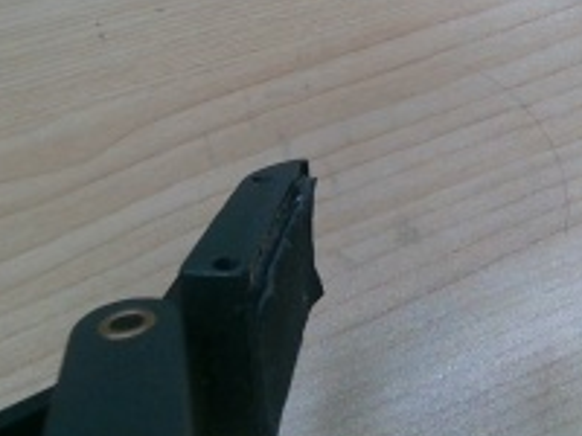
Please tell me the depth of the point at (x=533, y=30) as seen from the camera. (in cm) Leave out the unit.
17.2
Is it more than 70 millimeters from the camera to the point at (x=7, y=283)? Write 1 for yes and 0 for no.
1
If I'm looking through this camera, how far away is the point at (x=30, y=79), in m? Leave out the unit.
0.196
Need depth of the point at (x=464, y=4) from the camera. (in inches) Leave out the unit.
7.1
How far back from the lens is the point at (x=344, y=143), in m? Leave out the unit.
0.165
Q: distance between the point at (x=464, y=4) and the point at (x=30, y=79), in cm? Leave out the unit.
13.0
